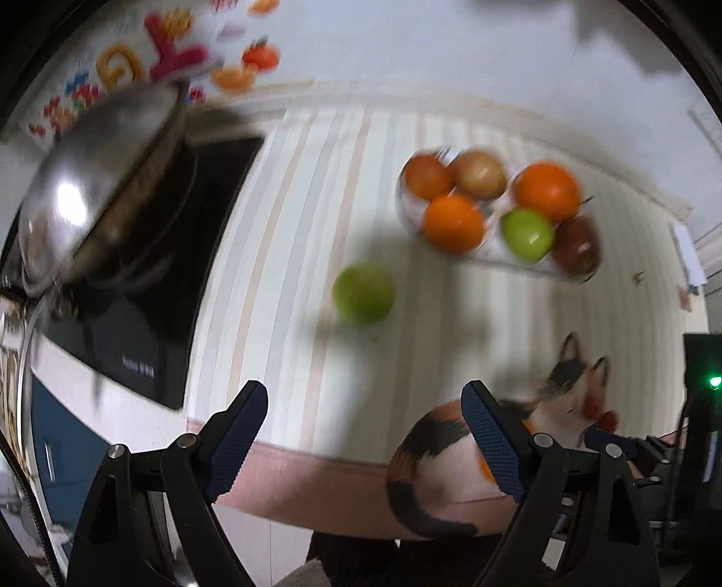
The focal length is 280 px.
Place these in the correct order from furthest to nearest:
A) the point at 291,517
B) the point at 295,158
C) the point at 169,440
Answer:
the point at 295,158
the point at 169,440
the point at 291,517

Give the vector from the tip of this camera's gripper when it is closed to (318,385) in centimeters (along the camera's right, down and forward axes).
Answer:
(-4.3, 4.1, 12.6)

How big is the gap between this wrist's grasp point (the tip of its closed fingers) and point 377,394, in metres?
0.132

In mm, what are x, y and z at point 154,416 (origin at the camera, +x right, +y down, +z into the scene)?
(-255, 135, 247)

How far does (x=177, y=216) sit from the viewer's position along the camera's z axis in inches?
10.29

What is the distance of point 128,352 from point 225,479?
1.083 ft

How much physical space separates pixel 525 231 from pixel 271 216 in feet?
0.938

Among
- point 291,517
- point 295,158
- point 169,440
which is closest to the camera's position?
point 291,517

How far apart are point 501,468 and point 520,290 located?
25.4 centimetres

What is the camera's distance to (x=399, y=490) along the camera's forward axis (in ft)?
0.737

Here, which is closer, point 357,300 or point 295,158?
point 357,300

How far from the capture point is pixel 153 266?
28.5 cm

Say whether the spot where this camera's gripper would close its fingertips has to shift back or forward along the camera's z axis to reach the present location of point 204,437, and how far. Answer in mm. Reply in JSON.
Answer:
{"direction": "back", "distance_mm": 60}

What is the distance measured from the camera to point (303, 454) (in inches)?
9.37

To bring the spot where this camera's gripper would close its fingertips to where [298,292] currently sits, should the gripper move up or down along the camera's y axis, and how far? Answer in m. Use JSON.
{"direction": "up", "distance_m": 0.049}

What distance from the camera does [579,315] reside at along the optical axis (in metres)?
0.264

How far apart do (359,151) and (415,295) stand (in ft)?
0.706

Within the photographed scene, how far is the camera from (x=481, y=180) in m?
0.250

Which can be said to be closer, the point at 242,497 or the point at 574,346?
the point at 242,497

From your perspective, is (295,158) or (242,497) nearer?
(242,497)

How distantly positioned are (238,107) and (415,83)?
297mm

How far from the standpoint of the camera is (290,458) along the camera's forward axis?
23.7 cm

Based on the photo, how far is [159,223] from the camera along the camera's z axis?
0.240m

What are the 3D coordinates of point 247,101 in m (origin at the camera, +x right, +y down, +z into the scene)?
(-0.195, -0.344, 0.343)

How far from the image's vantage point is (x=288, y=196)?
0.317 meters

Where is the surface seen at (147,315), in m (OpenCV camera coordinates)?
(-0.275, 0.012, 0.276)

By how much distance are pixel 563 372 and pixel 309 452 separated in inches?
11.31
